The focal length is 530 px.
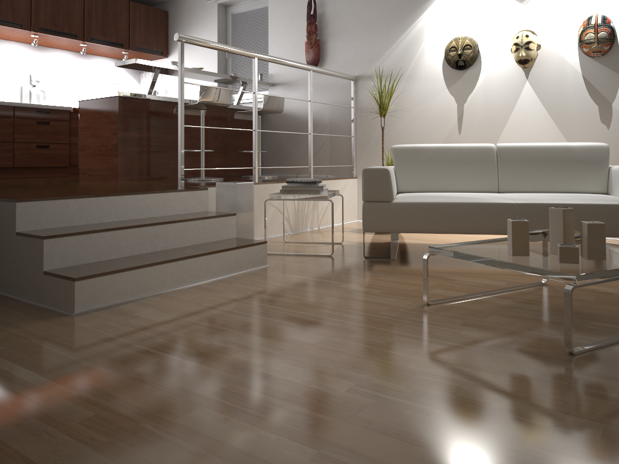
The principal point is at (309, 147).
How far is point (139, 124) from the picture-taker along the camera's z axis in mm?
4823

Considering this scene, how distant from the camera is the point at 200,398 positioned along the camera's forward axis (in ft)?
4.57

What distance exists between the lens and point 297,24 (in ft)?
19.5

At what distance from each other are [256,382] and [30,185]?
3.07 meters

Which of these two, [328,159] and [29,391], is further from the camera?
[328,159]

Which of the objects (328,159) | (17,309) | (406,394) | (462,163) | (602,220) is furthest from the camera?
(328,159)

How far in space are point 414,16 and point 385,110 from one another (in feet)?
3.56

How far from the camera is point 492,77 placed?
4649 mm

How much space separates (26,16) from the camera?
5.68 m

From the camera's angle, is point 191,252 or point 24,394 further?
point 191,252

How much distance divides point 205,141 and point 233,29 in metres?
1.88

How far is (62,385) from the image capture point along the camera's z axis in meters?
1.48

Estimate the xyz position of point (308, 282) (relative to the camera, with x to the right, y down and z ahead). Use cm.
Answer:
(0, 69, 271)

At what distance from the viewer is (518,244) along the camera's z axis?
205 centimetres

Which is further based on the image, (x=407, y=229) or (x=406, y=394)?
(x=407, y=229)

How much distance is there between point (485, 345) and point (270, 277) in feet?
4.33

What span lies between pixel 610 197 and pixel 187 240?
2464 millimetres

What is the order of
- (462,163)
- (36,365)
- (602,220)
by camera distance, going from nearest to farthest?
1. (36,365)
2. (602,220)
3. (462,163)

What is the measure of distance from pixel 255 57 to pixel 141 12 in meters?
3.34

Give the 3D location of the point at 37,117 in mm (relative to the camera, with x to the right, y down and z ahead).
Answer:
(-2963, -325, 5758)

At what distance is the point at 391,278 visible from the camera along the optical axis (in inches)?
110

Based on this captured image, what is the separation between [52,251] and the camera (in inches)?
92.3

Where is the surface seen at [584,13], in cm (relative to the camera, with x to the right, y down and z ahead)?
(219, -107, 423)
